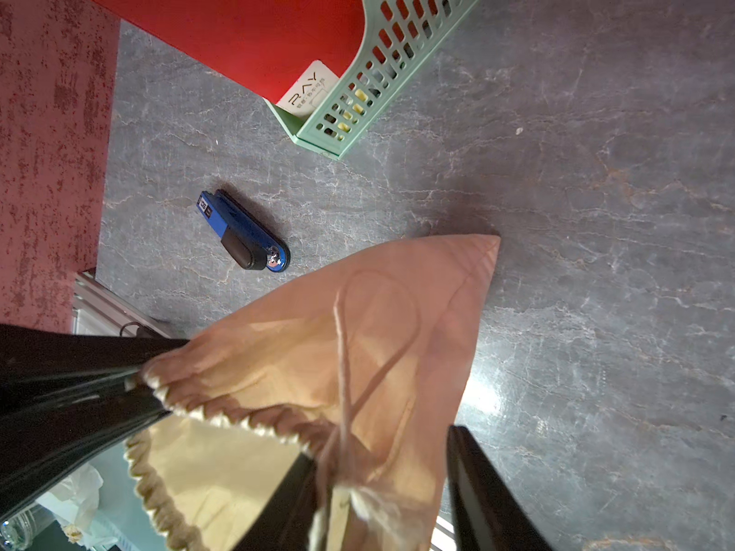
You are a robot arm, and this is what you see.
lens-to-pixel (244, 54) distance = 25 centimetres
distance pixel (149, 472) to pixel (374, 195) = 31 centimetres
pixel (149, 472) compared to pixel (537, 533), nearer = pixel (537, 533)
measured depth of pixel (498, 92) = 31 centimetres
